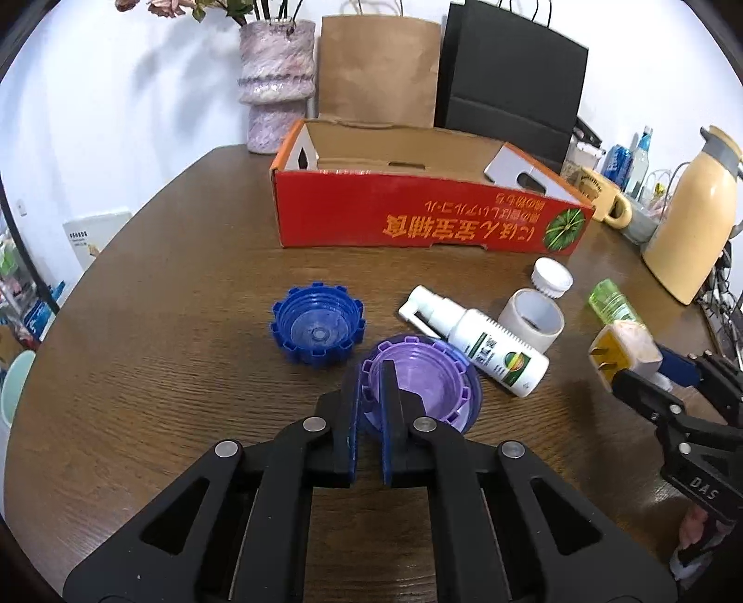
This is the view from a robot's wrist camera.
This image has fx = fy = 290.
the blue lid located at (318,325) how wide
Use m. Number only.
0.051
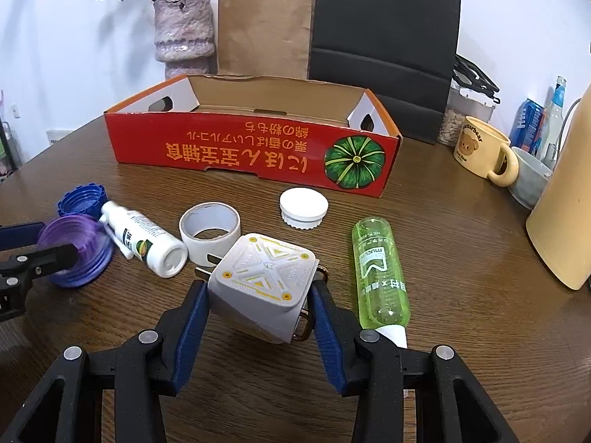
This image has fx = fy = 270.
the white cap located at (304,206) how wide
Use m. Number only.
0.039
